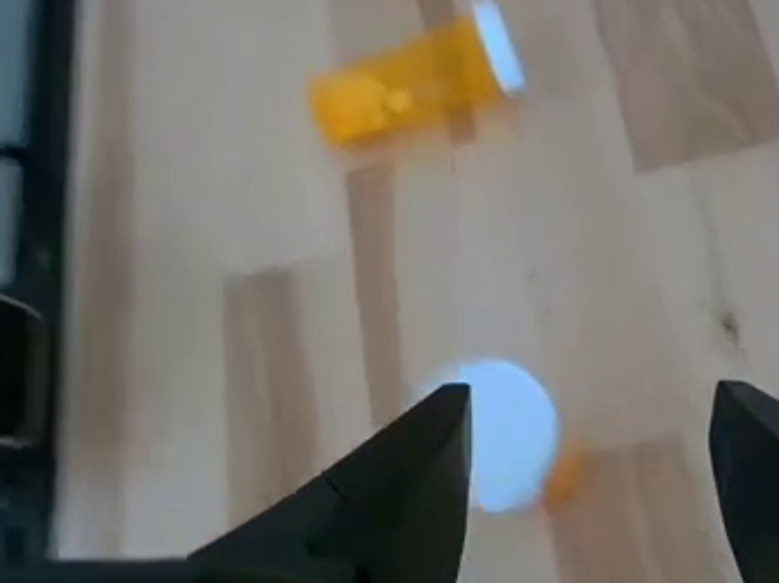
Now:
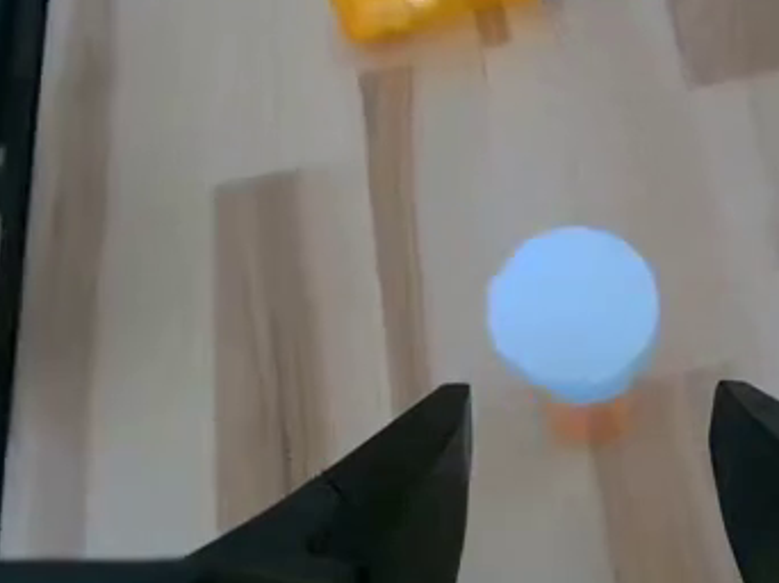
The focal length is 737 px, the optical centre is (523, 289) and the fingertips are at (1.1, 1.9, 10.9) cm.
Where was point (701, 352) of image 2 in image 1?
[646, 424]
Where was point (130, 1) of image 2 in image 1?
[145, 107]
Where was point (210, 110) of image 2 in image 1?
[217, 206]
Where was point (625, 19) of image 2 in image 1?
[580, 114]
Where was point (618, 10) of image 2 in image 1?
[574, 106]
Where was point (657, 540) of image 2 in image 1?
out of view
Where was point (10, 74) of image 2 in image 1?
[44, 182]
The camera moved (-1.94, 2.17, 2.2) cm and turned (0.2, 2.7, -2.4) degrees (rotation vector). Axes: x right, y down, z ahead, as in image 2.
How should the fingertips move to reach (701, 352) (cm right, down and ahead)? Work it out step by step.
Same point in image 1: (646, 424)
Lens distortion: small
Without the rotation = (646, 424) rotated by (-0.2, -2.7, 2.4) degrees = (605, 430)
Shift in x = 605 - 701 = -96 px
Pixels from centre = 605 - 523 = 82 px
Depth = (focal length * move right - pixels from centre * move ahead) / shift = (737 * (-1.94) - 82 * 2.2) / (-96) = (-1429.78 - 180.4) / (-96) = -1610.18 / (-96) = 16.8 cm
Right of the camera = (x - centre x) * depth / focal length = (701 - 523) * 16.8 / 737 = 4.1 cm
Down from the camera = (y - centre y) * depth / focal length = (352 - 289) * 16.8 / 737 = 1.4 cm
Offset = (right, down, depth) - fingertips = (4.1, 1.4, 16.8) - (1.1, 1.9, 10.9) = (3.0, -0.5, 5.9) cm
Would the fingertips close on that exact spot? no
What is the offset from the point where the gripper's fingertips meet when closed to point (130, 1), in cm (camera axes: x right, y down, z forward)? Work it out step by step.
Same point in image 1: (145, 107)
Lens distortion: small
Without the rotation = (145, 107) rotated by (-0.2, -2.7, 2.4) degrees = (109, 88)
Shift in y = 88 - 1 = 87 px
Pixels from centre = 88 - 289 = -201 px
Depth = (focal length * move down - pixels from centre * move ahead) / shift = (737 * 2.17 - (-201) * 2.2) / 87 = (1599.29 - (-442.2)) / 87 = 2041.49 / 87 = 23.5 cm
Right of the camera ~ -12.7 cm
Down from the camera ~ -9.3 cm
Offset = (right, down, depth) - fingertips = (-12.7, -9.3, 23.5) - (1.1, 1.9, 10.9) = (-13.8, -11.2, 12.6) cm
Would the fingertips close on that exact spot? no
